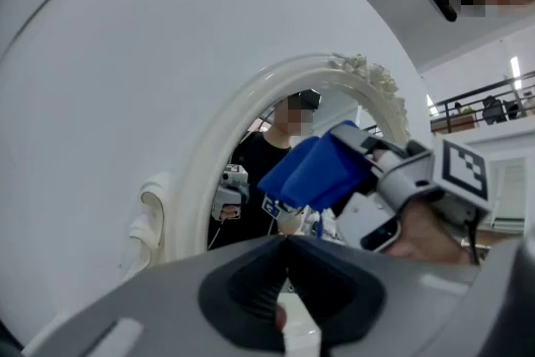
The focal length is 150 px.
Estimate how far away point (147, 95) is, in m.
0.156
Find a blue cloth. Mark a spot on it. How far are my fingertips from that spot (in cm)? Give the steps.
Where the fingertips would meet: pixel (293, 231), depth ≈ 11.0 cm
Blue cloth: pixel (320, 170), depth ≈ 17.9 cm
Forward = object depth - fingertip depth = 17.9 - 11.0 = 6.9 cm
Right of the fingertips ≈ 3.7 cm
Down from the fingertips ≈ -4.1 cm
Straight-line distance = √(forward² + right² + down²) = √(6.9² + 3.7² + (-4.1)²) = 8.8 cm
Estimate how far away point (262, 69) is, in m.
0.209
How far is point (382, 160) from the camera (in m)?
0.136
